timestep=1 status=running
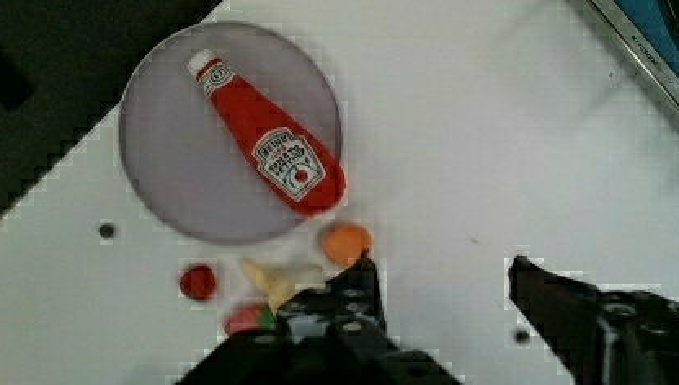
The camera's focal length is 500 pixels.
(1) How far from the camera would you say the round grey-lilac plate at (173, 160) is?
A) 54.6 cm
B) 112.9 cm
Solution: A
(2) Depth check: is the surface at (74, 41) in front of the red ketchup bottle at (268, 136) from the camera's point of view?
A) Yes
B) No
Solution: B
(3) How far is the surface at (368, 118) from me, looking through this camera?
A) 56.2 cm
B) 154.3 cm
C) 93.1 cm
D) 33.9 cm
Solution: A
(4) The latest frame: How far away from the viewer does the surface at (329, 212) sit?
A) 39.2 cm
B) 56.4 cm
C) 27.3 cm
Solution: B
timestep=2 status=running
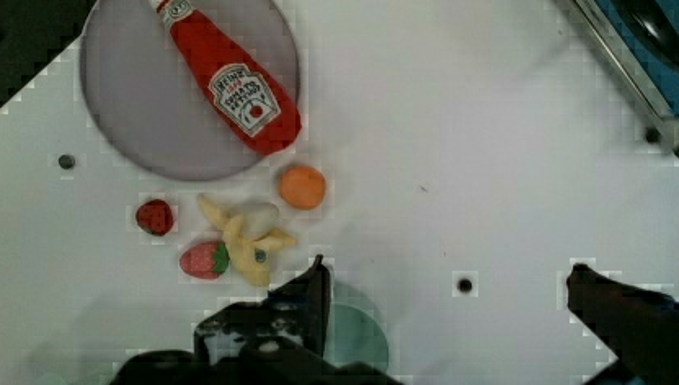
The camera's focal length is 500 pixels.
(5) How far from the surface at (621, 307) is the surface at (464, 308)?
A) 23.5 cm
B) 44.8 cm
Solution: B
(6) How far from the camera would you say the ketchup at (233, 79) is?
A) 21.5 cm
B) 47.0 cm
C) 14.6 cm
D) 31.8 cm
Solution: B
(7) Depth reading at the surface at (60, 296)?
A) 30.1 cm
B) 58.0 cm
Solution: B
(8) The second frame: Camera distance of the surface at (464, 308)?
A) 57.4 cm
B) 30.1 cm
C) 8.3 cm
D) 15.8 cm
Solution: A
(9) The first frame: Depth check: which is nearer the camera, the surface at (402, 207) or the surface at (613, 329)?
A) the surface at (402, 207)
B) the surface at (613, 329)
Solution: B
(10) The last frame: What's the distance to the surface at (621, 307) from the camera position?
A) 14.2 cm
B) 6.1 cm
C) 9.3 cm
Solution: A
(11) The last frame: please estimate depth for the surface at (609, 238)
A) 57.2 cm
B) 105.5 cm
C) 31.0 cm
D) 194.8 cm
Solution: A
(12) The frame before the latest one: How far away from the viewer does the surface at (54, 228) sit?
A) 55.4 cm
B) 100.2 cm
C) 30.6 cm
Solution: A
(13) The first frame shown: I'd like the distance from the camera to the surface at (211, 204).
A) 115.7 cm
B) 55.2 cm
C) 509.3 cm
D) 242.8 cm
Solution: B
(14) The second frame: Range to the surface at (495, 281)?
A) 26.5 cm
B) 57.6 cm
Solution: B
